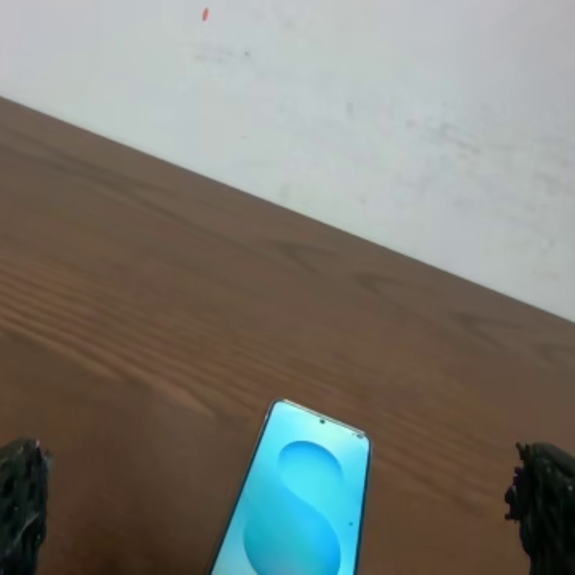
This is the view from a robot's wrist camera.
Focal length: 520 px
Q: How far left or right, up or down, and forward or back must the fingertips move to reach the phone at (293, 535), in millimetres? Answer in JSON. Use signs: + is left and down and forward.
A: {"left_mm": -7, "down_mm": 156, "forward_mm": 110}
